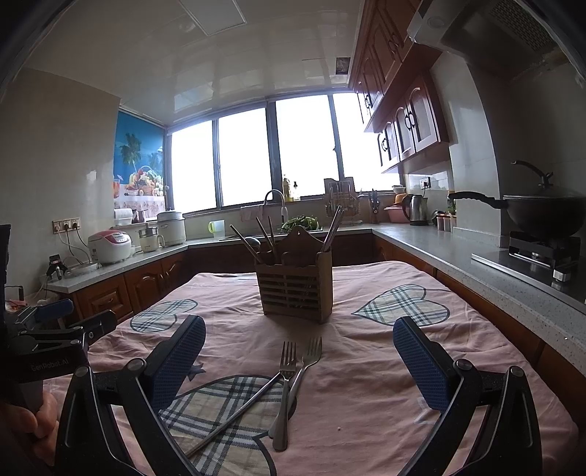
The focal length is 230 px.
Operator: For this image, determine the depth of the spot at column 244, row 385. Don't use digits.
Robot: Twenty-five centimetres.
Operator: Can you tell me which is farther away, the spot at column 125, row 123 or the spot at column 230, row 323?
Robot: The spot at column 125, row 123.
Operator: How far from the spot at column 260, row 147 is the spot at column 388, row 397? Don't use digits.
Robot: Two hundred forty-four centimetres.
